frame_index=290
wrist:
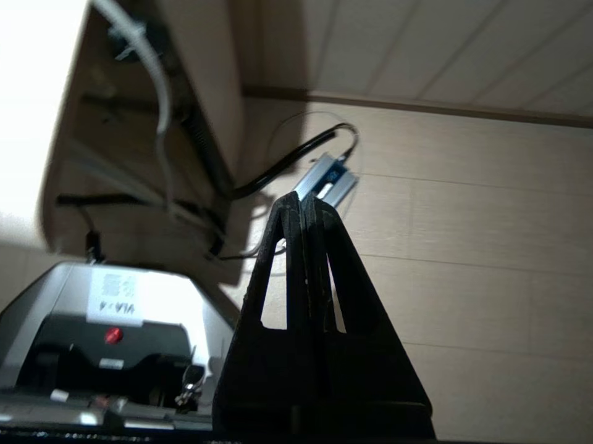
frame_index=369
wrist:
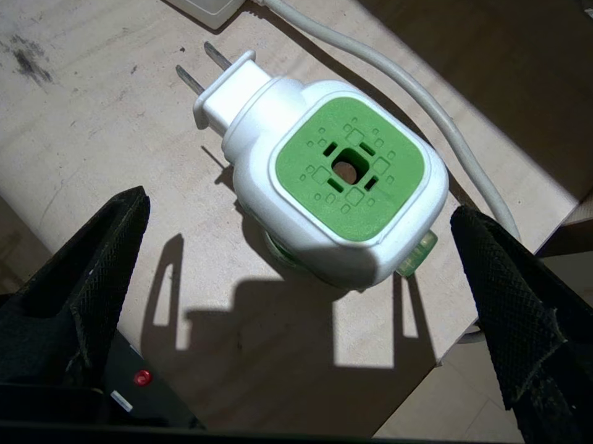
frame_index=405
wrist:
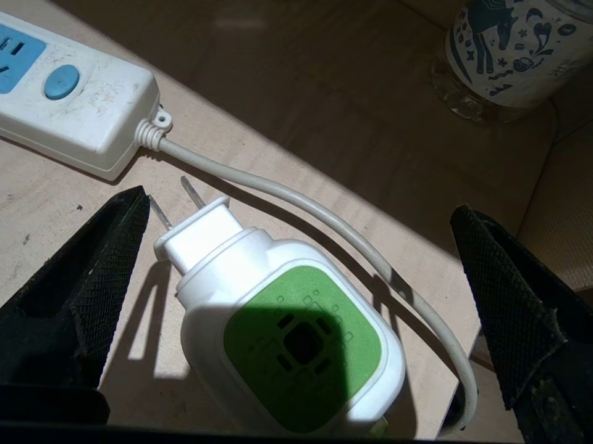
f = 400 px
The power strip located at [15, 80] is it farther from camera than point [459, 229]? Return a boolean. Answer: True
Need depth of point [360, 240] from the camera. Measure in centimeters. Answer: It's about 18.5 centimeters away.
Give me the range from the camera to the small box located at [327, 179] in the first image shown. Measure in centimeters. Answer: It's about 99.2 centimeters away.
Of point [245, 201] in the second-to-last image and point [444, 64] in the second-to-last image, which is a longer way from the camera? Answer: Point [444, 64] in the second-to-last image is further.
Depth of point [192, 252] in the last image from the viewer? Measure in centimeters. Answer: Roughly 11.2 centimeters from the viewpoint.
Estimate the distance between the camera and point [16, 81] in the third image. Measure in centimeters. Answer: Estimated at 17.4 centimeters.
